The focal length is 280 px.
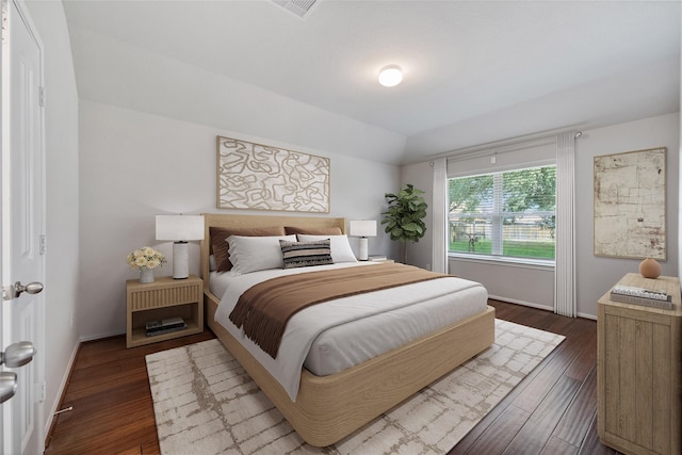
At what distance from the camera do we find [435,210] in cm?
479

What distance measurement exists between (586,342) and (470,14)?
3053mm

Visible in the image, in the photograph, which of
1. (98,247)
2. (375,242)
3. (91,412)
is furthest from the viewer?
(375,242)

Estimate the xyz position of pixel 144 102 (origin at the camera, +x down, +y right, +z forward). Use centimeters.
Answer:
(-126, -199, 279)

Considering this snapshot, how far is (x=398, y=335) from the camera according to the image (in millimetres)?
1667

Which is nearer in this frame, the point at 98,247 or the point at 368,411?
the point at 368,411

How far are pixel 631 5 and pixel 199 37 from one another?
313cm

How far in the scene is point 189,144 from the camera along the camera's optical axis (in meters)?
3.12

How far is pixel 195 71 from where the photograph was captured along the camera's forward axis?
8.88 feet

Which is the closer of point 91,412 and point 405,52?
point 91,412

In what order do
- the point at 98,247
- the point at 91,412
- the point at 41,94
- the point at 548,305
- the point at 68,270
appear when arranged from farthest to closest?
the point at 548,305, the point at 98,247, the point at 68,270, the point at 91,412, the point at 41,94

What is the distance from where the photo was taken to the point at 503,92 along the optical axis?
3.04 m

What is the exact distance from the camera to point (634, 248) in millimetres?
3004

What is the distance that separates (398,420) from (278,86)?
10.4 feet

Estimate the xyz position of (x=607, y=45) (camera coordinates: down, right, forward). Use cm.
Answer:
(-149, 218, 225)

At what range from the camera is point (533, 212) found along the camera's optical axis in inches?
154

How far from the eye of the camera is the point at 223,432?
4.87 ft

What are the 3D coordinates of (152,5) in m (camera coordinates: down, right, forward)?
(-1.56, -1.32, 1.93)

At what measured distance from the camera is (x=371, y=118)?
12.9ft

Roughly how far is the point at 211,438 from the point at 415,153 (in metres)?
4.69

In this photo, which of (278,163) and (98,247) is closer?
(98,247)

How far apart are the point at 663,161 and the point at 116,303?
5742 millimetres

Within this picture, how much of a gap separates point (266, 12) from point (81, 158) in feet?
7.08
